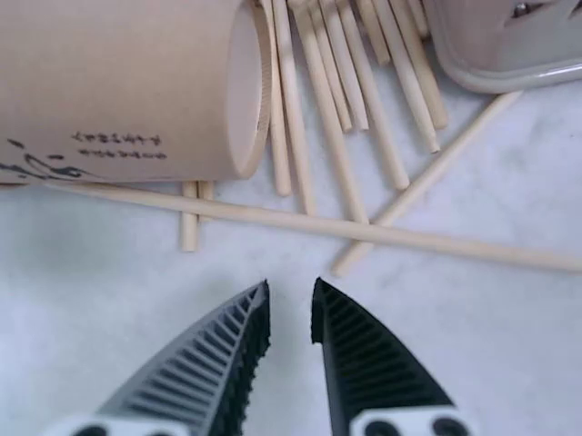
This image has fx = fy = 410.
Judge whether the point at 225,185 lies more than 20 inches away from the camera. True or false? False.
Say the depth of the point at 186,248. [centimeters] Close to 17.7 centimeters.
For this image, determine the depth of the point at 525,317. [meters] The point at 525,317 sits about 0.164 meters away.
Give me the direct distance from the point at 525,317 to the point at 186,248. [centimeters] approx 14.0 centimeters
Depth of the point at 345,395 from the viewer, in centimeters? The point at 345,395 sits about 9.0 centimeters away.
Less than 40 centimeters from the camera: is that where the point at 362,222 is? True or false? True.
